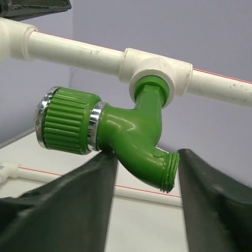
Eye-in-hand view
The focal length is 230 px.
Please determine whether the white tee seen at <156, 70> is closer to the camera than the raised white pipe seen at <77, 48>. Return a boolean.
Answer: True
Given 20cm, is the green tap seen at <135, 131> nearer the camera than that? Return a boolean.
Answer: True
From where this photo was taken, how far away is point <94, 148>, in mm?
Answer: 131
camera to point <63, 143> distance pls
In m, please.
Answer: 0.128
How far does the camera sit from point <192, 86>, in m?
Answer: 0.203
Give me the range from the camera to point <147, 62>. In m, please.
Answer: 0.189
